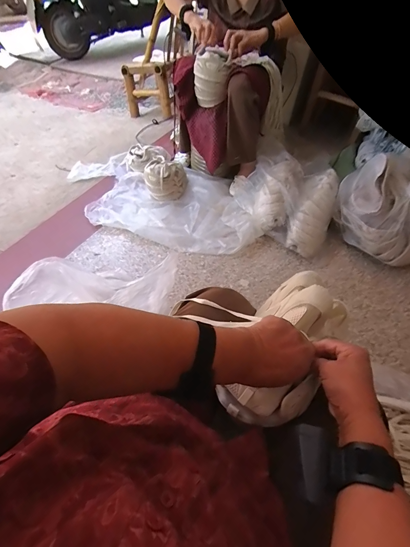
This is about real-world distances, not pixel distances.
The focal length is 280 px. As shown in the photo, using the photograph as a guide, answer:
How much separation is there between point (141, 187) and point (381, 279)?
105.9 centimetres

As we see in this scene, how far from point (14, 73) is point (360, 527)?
2.93 m

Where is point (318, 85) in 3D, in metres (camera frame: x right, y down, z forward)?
(0.560, -0.928, 1.400)

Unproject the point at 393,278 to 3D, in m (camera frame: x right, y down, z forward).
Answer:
(0.717, 0.020, 1.082)

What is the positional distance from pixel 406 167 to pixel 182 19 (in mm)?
969

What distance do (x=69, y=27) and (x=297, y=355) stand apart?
2681mm

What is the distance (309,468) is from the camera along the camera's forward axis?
287 millimetres

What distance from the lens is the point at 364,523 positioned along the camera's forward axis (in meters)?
0.23

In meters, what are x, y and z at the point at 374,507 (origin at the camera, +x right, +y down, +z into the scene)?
(0.144, 0.199, 0.242)

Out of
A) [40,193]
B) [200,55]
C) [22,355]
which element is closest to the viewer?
[22,355]

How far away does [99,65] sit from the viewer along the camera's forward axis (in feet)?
7.09

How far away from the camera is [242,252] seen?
1119 mm

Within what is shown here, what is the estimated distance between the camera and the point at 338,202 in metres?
1.15

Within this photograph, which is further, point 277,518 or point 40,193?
point 40,193

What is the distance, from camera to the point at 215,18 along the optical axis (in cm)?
115.7

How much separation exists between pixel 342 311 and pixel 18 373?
1.714 feet

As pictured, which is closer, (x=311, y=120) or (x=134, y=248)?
(x=134, y=248)

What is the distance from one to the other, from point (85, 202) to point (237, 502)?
1.22 metres

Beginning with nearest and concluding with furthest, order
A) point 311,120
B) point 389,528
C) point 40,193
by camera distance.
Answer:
point 389,528 → point 40,193 → point 311,120

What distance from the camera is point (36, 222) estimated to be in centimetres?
121.4

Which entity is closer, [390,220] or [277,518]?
[277,518]

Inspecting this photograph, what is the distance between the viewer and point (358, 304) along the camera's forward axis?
1015 mm

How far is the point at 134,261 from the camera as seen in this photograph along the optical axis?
3.550 ft
